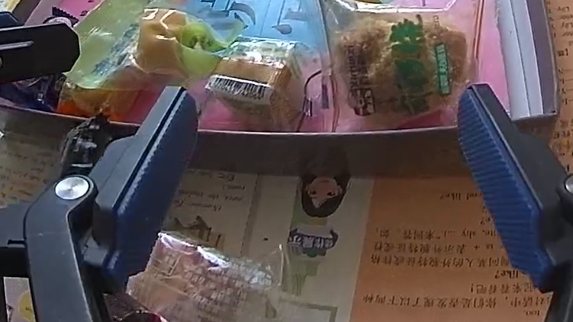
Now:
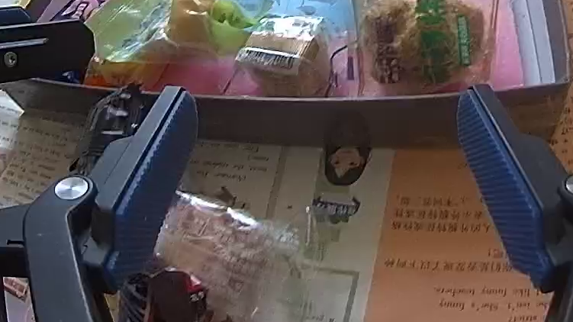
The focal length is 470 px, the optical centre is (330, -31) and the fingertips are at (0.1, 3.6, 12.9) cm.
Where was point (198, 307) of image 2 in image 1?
out of view
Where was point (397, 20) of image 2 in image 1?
[371, 49]
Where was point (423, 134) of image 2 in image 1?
[403, 164]
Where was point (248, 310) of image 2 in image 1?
out of view
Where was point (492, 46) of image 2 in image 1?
[474, 71]
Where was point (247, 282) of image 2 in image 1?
out of view
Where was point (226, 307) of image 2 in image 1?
out of view
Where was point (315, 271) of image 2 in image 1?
[292, 306]
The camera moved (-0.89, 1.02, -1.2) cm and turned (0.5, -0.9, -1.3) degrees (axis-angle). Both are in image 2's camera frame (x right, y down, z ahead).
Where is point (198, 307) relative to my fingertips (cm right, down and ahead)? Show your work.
Same point in image 1: out of view, so can't triangulate
Depth by eye ≈ 11.4 cm
Right of the camera ≈ -4.1 cm
Down from the camera ≈ 10.5 cm
From the fingertips = (right, down, depth) - fingertips = (-4.1, 10.5, 11.4) - (0.1, 3.6, 12.9) = (-4.2, 6.9, -1.5) cm
Between the fingers? no
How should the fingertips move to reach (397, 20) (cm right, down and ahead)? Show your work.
Same point in image 1: (371, 49)
Lens distortion: small
With the camera's turn undone = (371, 49) rotated by (-0.5, 0.9, 1.3) degrees = (377, 54)
Parallax in y = 54 - 20 = 34 px
Pixels from centre = 54 - (-31) = 85 px
Depth = (focal length · move down - pixels from centre · move ahead) / parallax = (470 · 1.02 - 85 · (-1.2)) / 34 = (479.4 - (-102)) / 34 = 581.4 / 34 = 17.1 cm
Right of the camera = (x - centre x) · depth / focal length = (397 - 330) · 17.1 / 470 = 2.4 cm
Down from the camera = (y - centre y) · depth / focal length = (20 - (-31)) · 17.1 / 470 = 1.9 cm
From the fingertips = (right, down, depth) - fingertips = (2.4, 1.9, 17.1) - (0.1, 3.6, 12.9) = (2.3, -1.7, 4.2) cm
Between the fingers? no
